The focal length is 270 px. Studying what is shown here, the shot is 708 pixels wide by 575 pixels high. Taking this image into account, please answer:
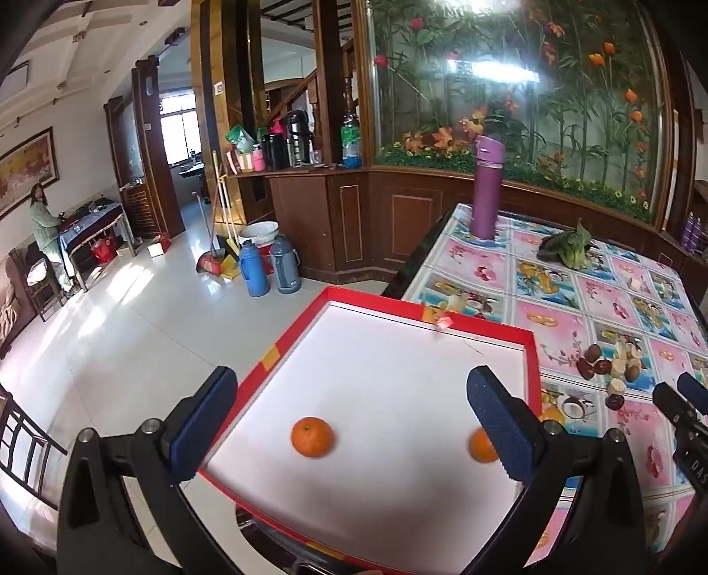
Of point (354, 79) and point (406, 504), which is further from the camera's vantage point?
point (354, 79)

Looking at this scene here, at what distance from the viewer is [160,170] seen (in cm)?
245.6

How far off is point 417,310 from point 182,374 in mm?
1333

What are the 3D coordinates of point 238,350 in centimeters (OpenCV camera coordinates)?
(-58.6, 30.6, 130.7)

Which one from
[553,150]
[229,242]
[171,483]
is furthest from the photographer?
[229,242]

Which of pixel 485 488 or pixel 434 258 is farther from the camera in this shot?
pixel 434 258

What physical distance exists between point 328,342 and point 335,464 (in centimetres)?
14.2

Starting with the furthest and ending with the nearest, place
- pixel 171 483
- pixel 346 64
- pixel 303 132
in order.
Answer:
pixel 303 132
pixel 346 64
pixel 171 483

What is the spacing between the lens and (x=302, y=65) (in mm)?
3218

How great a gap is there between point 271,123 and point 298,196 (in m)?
0.733

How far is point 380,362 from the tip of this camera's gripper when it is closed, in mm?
151

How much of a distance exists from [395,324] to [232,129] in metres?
1.793

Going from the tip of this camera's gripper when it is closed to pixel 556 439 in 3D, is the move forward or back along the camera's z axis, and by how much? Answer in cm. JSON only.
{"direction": "back", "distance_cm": 7.7}

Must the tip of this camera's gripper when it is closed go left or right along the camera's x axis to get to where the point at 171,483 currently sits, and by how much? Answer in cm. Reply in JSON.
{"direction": "left", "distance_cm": 4.3}

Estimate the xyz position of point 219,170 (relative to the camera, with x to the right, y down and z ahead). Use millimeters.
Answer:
(-955, -880, 1665)

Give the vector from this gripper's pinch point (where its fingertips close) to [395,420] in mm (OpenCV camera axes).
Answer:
(39, 78, 85)

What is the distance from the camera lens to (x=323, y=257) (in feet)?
5.502

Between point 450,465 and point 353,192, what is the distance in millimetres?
1460

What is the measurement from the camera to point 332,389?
249mm

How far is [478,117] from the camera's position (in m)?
1.029

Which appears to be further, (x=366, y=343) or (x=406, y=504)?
(x=366, y=343)

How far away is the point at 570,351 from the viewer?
0.875ft

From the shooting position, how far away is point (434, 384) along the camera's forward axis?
24.5cm

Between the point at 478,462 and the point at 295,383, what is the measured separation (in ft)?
0.611

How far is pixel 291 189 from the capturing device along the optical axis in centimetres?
148.9

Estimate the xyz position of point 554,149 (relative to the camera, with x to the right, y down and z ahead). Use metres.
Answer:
(1.030, -0.722, 0.950)

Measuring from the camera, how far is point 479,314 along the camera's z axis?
0.344 meters
